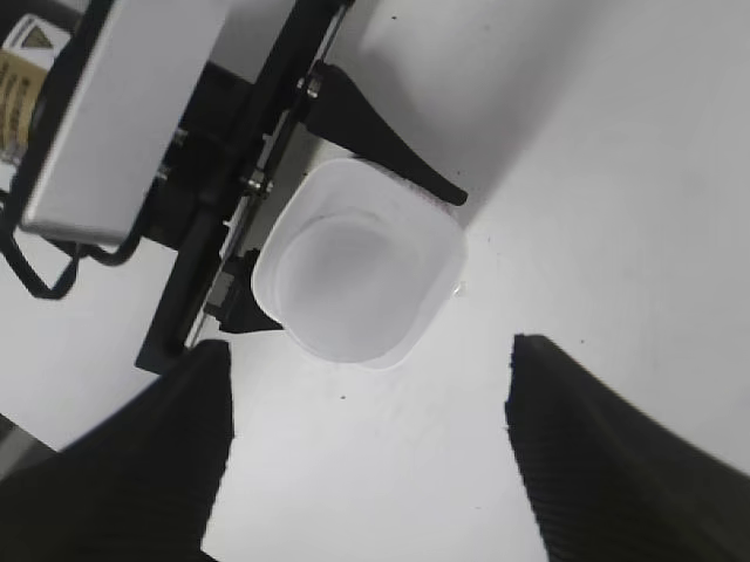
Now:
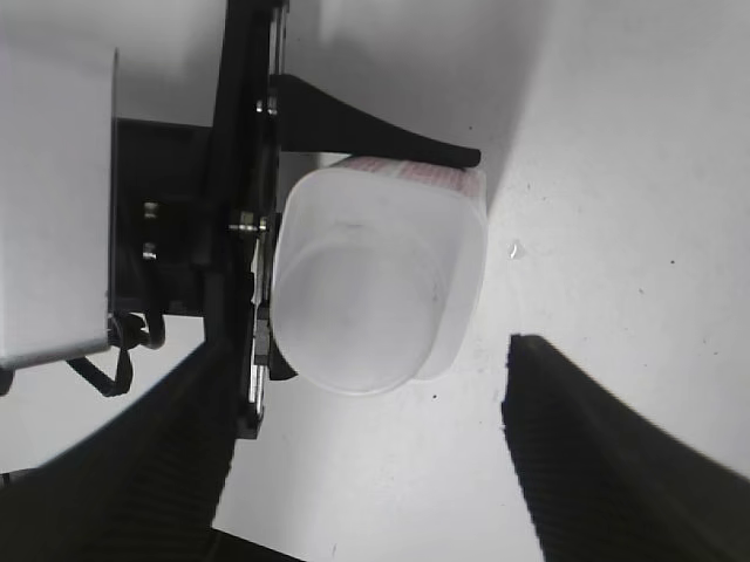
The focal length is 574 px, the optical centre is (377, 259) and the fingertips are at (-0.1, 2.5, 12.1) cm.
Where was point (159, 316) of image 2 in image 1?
[138, 237]
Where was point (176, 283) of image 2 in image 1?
[168, 210]
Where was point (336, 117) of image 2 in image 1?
[364, 119]
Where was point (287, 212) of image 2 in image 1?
[306, 184]
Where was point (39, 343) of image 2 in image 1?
[66, 218]
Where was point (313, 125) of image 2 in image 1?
[342, 119]
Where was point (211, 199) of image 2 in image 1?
[233, 148]
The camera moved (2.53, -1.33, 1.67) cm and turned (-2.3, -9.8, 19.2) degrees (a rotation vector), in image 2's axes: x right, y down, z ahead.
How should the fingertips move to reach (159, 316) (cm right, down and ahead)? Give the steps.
Match in image 1: (138, 237)
Lens distortion: small
Corrected for the turn = (138, 237) rotated by (2.3, 9.8, -19.2) degrees = (247, 276)
Disparity in x = 247 - 159 = 88 px
Pixels from centre = 247 - 377 = -130 px
Depth = (focal length * move right - pixels from centre * move ahead) / disparity = (574 * 2.53 - (-130) * 1.67) / 88 = (1452.22 - (-217.1)) / 88 = 1669.32 / 88 = 19.0 cm
Right of the camera = (x - centre x) * depth / focal length = (159 - 377) * 19.0 / 574 = -7.2 cm
Down from the camera = (y - centre y) * depth / focal length = (316 - 259) * 19.0 / 574 = 1.9 cm
Offset = (right, down, depth) - fingertips = (-7.2, 1.9, 19.0) - (-0.1, 2.5, 12.1) = (-7.1, -0.6, 6.9) cm
If I closed now, would that point be between the fingertips? no
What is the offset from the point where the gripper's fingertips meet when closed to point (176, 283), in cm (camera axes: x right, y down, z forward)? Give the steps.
Match in image 1: (168, 210)
Lens distortion: small
Corrected for the turn = (168, 210) rotated by (2.3, 9.8, -19.2) degrees = (264, 242)
Disparity in x = 264 - 176 = 88 px
Pixels from centre = 264 - 377 = -113 px
Depth = (focal length * move right - pixels from centre * move ahead) / disparity = (574 * 2.53 - (-113) * 1.67) / 88 = (1452.22 - (-188.71)) / 88 = 1640.93 / 88 = 18.6 cm
Right of the camera = (x - centre x) * depth / focal length = (176 - 377) * 18.6 / 574 = -6.5 cm
Down from the camera = (y - centre y) * depth / focal length = (283 - 259) * 18.6 / 574 = 0.8 cm
Offset = (right, down, depth) - fingertips = (-6.5, 0.8, 18.6) - (-0.1, 2.5, 12.1) = (-6.4, -1.7, 6.5) cm
If I closed now, would that point be between the fingertips? no
